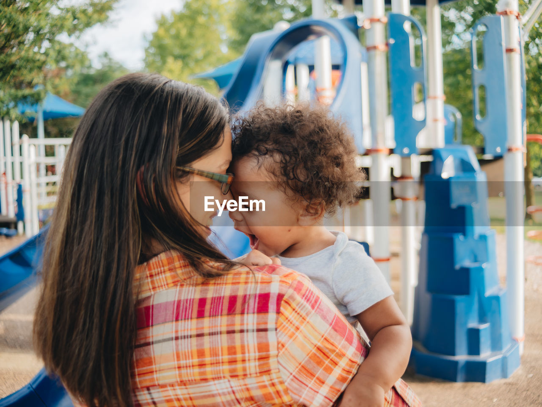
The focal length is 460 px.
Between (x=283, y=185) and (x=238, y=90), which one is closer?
(x=283, y=185)

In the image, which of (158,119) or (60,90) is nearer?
(158,119)

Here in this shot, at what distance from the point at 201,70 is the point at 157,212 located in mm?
17089

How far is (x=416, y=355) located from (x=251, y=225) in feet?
5.91

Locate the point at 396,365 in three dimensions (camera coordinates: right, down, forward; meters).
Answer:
(0.27, 0.35, 0.99)

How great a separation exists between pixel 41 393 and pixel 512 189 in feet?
8.68

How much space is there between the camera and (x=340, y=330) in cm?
87

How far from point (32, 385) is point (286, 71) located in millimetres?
4421

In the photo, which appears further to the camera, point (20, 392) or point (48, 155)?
point (48, 155)

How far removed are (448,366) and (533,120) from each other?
1.41m

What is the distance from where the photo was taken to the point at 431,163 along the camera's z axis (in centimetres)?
291

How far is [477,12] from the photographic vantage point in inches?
110

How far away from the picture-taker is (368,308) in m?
1.15

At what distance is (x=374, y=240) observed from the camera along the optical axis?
9.50 feet

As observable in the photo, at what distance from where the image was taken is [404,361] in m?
1.03

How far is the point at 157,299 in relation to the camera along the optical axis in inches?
32.8

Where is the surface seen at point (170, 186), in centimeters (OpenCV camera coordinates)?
(-19, -3, 88)

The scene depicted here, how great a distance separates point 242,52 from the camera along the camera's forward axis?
1573cm

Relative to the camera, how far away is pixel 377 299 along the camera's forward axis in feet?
3.74

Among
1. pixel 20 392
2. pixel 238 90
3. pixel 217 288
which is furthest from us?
pixel 238 90

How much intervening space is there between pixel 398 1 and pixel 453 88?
98cm

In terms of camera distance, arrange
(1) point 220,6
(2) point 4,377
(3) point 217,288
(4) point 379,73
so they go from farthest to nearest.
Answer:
(1) point 220,6 > (4) point 379,73 > (2) point 4,377 > (3) point 217,288

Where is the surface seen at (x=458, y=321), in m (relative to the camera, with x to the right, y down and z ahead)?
(1.04, 0.65, 2.54)
